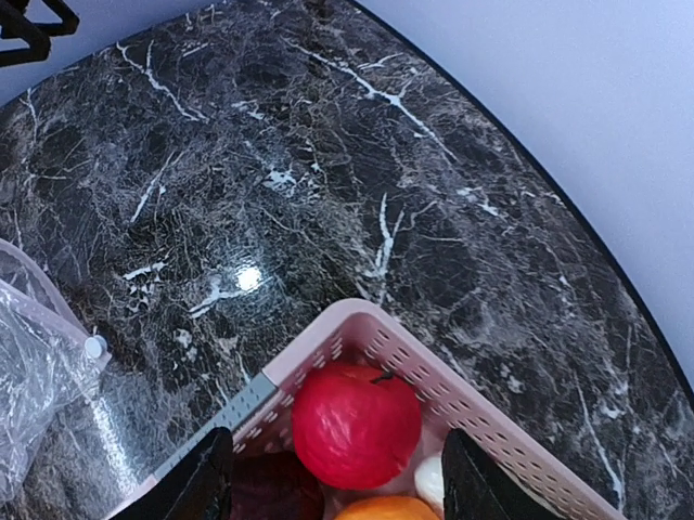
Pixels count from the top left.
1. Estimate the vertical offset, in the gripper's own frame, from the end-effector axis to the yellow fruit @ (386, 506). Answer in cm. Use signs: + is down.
11.4
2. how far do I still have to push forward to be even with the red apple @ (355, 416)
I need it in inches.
2.4
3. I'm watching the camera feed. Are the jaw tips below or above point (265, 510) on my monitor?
Above
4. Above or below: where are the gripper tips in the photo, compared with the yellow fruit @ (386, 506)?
Above
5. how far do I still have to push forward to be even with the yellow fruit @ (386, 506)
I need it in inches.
1.5
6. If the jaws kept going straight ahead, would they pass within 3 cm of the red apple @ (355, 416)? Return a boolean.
False
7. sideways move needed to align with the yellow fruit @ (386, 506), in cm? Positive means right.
2.8
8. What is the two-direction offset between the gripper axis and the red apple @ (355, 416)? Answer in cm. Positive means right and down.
[0.8, 5.7]
